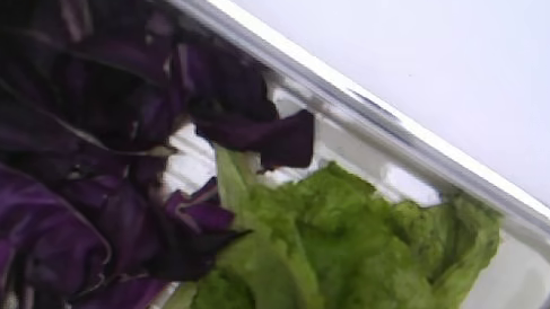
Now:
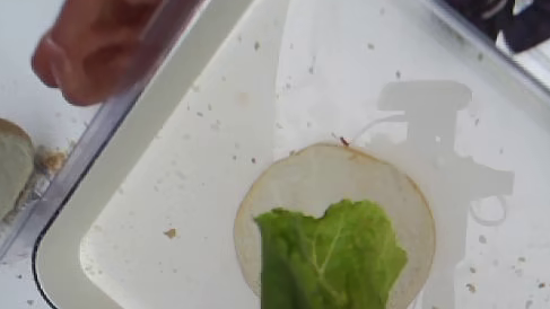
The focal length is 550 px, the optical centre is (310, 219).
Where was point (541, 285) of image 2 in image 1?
out of view
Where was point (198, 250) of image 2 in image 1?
out of view
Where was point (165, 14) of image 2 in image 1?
out of view
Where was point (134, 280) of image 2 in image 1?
out of view
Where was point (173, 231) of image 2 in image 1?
out of view
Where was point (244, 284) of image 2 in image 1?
out of view
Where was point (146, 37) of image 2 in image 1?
out of view
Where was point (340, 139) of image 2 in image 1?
out of view
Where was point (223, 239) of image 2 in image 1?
out of view
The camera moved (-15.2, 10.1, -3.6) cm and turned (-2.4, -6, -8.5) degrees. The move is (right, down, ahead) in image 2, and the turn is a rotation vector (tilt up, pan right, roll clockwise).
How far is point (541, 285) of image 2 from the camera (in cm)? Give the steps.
Match in image 1: out of view, so can't triangulate
Depth ~ 25.9 cm
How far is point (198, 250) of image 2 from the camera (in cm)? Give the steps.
Match in image 1: out of view, so can't triangulate
Depth ~ 29.0 cm
